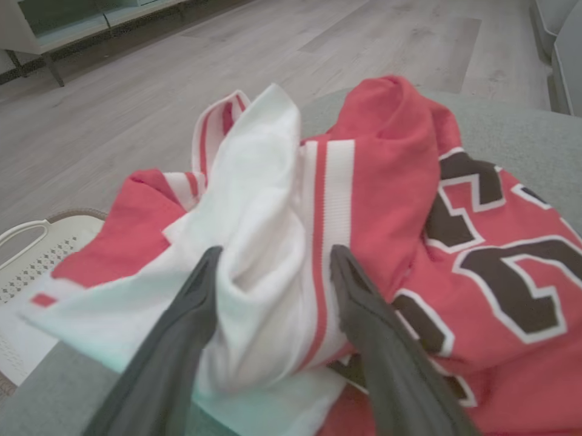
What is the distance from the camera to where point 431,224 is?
11.7cm

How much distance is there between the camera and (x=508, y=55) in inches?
52.39

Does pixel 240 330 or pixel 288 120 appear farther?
pixel 288 120

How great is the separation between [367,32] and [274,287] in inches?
71.92

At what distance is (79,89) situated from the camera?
3.962 feet

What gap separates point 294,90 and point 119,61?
0.943 m

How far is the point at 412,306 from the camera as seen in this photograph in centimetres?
8.7

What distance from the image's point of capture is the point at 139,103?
110.5 cm

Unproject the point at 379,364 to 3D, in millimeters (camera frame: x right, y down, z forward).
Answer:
(21, 35, 69)

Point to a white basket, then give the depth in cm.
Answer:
[11,267], 44.3 cm

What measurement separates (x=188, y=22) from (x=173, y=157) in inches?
56.60

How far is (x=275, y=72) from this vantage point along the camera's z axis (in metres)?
1.257

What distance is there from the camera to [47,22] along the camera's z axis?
46.23 inches

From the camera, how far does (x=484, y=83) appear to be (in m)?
1.136

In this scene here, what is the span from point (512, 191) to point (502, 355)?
0.072m

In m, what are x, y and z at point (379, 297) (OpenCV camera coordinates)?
(0.024, 0.022, 0.081)

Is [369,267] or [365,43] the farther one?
[365,43]

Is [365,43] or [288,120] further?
[365,43]
